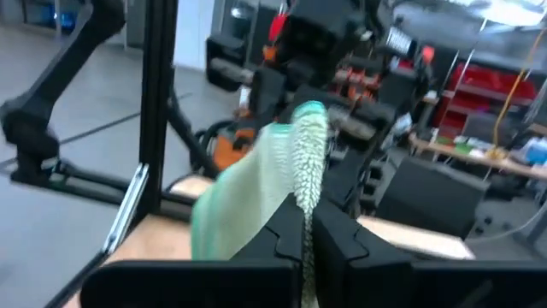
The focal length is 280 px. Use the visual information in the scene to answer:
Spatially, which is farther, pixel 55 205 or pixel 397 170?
pixel 397 170

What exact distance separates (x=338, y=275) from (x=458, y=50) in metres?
5.060

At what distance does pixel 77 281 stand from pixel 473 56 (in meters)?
5.079

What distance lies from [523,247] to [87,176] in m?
3.296

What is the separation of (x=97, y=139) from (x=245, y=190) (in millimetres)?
2886

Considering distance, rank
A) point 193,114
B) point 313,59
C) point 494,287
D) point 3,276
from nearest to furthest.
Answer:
point 494,287 → point 313,59 → point 3,276 → point 193,114

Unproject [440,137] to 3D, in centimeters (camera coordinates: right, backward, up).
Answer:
(133.9, -221.7, 14.7)

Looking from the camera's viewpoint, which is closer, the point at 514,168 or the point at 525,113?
the point at 514,168

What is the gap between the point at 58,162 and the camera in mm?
572

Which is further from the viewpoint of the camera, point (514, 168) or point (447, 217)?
point (514, 168)

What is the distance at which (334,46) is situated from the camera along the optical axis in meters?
0.227

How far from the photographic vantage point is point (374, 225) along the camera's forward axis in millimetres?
679

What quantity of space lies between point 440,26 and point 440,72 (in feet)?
2.245

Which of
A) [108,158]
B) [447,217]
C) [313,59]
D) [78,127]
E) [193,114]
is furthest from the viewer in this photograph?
[193,114]

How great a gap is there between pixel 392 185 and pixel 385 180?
23.2 centimetres

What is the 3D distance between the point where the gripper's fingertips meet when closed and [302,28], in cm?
17.0

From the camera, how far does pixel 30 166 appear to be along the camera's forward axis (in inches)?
20.99

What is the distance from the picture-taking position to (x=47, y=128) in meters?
0.533

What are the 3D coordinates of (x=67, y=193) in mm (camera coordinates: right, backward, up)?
(-410, -538, -75)

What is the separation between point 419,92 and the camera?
54.0 cm

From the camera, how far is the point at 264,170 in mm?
127

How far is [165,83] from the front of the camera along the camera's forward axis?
0.447m

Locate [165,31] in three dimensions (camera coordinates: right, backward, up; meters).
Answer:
(-0.167, -0.419, 0.190)

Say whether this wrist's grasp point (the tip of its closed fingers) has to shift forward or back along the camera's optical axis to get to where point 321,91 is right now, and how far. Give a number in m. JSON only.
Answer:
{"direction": "forward", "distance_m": 0.140}

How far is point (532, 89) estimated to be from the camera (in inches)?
147.72

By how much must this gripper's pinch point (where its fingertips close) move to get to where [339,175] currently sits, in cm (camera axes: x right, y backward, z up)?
(10.1, -36.6, -1.6)

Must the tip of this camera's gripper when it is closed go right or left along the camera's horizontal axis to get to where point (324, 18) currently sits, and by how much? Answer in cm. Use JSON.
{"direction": "right", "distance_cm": 2.8}
